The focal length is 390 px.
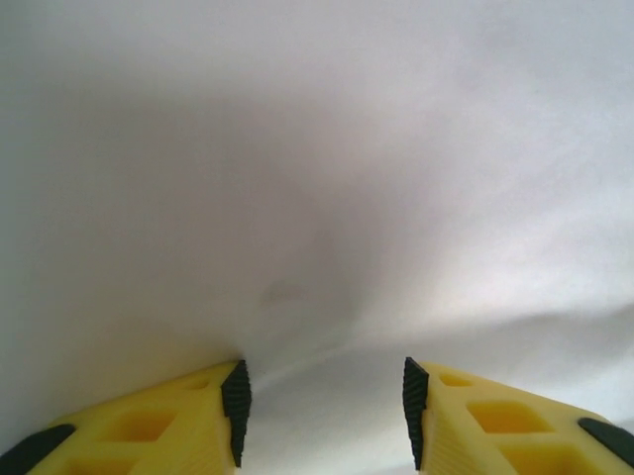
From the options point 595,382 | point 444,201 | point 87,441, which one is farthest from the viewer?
point 595,382

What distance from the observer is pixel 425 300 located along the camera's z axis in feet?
0.371

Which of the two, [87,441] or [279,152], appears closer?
[87,441]

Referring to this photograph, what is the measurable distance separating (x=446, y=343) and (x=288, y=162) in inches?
3.05

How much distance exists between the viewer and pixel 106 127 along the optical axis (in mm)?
73

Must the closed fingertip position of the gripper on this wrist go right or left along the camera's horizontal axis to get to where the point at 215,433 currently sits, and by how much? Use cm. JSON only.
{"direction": "left", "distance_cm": 2.1}

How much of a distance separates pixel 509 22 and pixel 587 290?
0.329ft

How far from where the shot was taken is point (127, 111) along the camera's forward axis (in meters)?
0.074

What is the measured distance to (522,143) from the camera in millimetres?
112

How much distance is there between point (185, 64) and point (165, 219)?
1.22 inches

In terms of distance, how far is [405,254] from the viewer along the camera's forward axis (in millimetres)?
106

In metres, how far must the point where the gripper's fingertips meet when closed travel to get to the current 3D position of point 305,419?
0.023

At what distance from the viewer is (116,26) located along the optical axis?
6.9cm

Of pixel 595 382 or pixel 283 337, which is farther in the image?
pixel 595 382

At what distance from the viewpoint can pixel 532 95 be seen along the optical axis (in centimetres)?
10.9

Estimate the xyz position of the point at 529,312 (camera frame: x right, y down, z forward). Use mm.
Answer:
(73, 26, 133)

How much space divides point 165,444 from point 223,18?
7.7cm

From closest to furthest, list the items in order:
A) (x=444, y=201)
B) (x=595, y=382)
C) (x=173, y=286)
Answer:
(x=173, y=286), (x=444, y=201), (x=595, y=382)

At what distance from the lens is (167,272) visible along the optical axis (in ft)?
0.271

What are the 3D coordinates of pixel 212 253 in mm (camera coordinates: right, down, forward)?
(-23, 4, 86)

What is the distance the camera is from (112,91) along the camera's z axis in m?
0.072

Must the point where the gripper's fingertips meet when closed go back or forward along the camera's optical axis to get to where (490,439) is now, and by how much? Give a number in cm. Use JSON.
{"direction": "back", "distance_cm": 3.5}

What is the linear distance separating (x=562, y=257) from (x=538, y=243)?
0.015 meters

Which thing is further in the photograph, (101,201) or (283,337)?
(283,337)

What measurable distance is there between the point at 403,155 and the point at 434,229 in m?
0.023

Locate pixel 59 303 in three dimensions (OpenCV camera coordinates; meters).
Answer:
(-0.050, 0.013, 0.075)

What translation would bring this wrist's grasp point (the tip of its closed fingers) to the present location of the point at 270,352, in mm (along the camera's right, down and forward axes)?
(-13, -6, 5)
